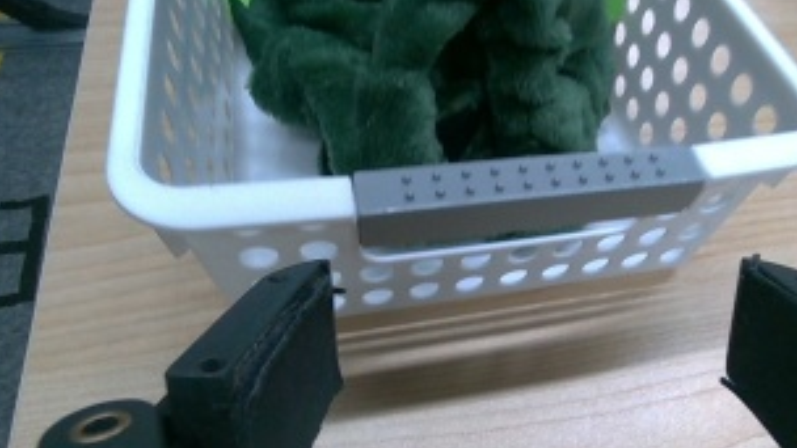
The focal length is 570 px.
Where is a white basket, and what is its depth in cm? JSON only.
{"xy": [182, 137], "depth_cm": 14.8}
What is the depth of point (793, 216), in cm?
23.3
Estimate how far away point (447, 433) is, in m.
0.17
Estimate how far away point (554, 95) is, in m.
0.17
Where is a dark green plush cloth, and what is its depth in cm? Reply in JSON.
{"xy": [431, 51], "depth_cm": 14.6}
